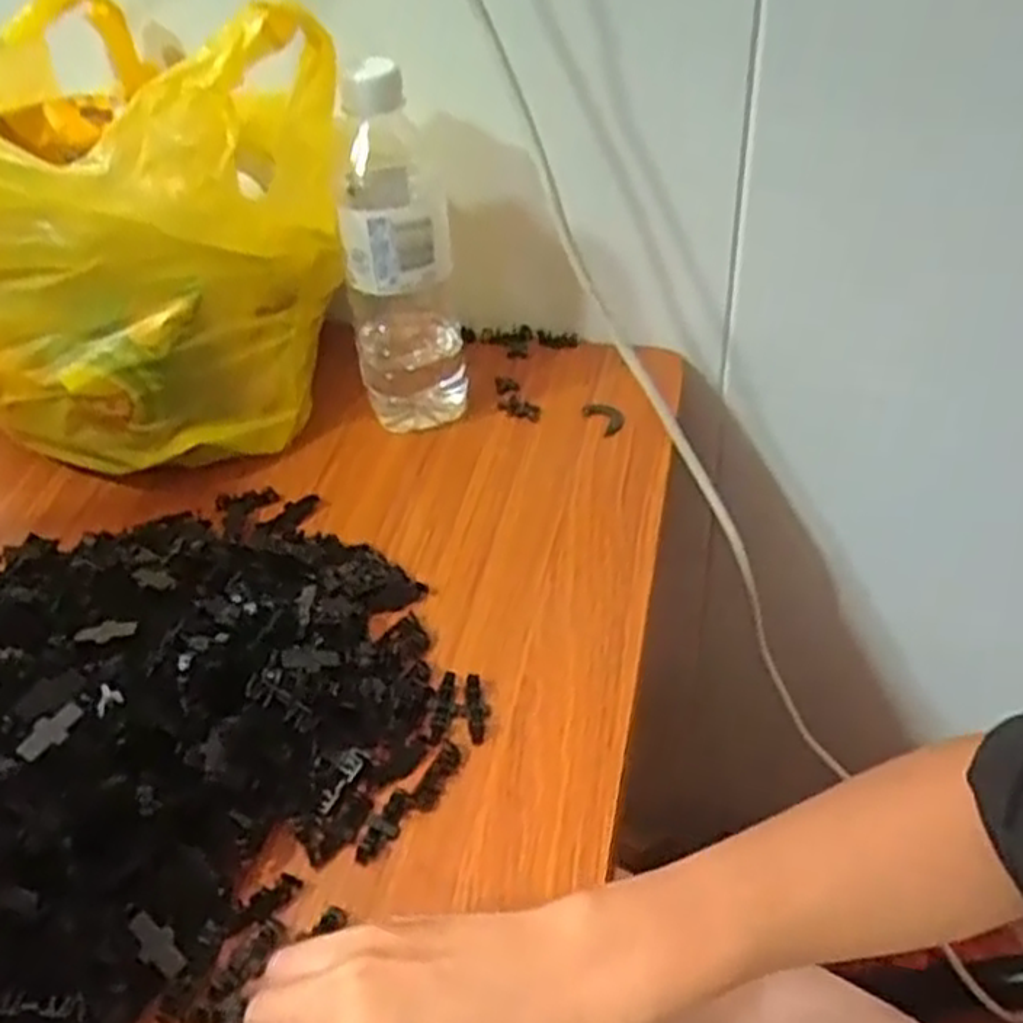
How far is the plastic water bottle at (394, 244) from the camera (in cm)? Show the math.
Edge pixels: (373, 56), (418, 429)
True size: about 21.9 cm
Apparent size = sqrt((418 - 373)^2 + (429 - 56)^2) = 376 px
Focal length: about 990 px
Distance = focal length * true size / apparent size = 990 * 21.9 / 376 = 57.7 cm
